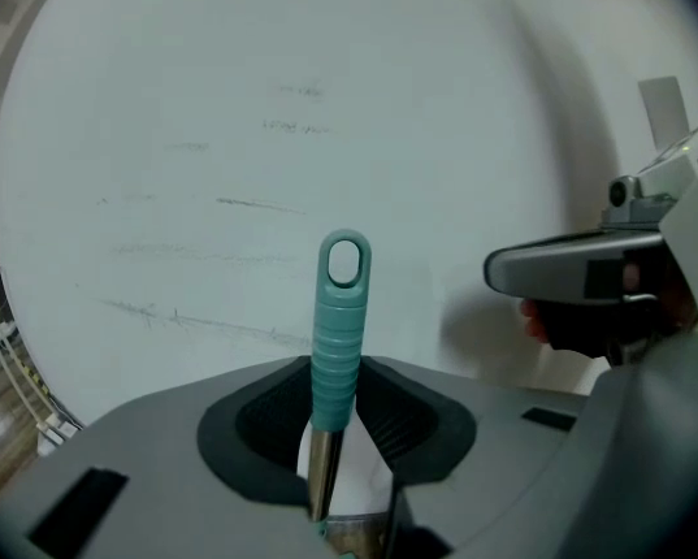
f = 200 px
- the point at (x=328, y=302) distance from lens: 7.9 cm
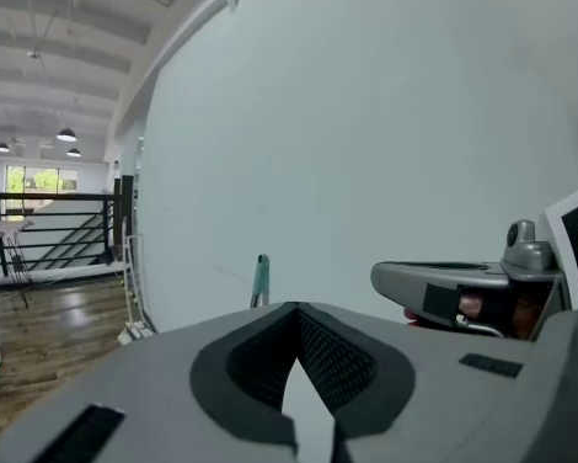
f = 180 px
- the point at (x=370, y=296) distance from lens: 29.6 cm
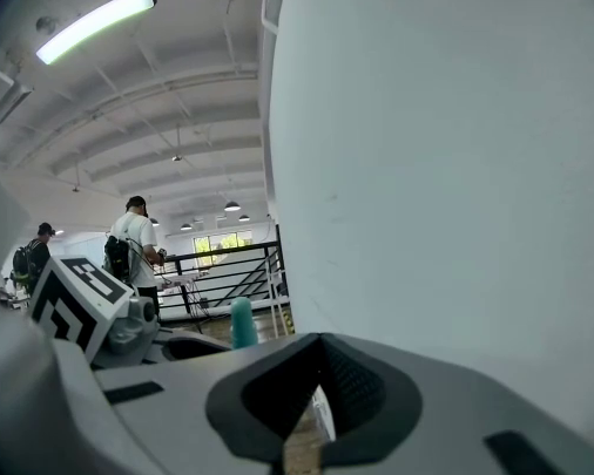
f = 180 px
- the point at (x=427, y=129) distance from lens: 6.6 cm
